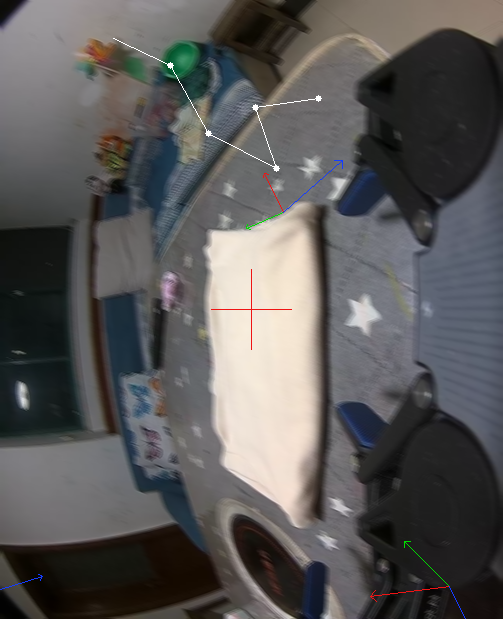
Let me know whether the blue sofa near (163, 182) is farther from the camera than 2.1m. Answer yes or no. No.
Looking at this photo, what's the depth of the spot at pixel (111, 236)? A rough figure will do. 1.7m.
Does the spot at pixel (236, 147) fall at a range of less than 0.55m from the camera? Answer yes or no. Yes.
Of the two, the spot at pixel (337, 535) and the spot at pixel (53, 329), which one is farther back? The spot at pixel (53, 329).
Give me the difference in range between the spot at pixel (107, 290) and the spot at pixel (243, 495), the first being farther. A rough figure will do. 1.4m.
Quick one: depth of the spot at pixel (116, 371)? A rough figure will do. 1.6m.
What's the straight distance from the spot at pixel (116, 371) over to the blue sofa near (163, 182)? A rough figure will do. 1.2m.
